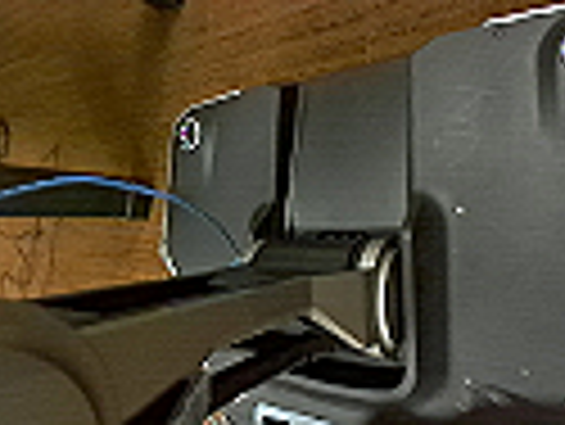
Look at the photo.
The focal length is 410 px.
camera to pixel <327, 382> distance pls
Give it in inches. 18.8 in
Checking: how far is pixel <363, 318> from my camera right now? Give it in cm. 38.1 cm
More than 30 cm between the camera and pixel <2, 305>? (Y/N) N
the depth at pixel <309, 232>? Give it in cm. 57.1 cm
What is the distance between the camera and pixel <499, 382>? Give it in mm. 398 mm
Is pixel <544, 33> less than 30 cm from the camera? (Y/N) N
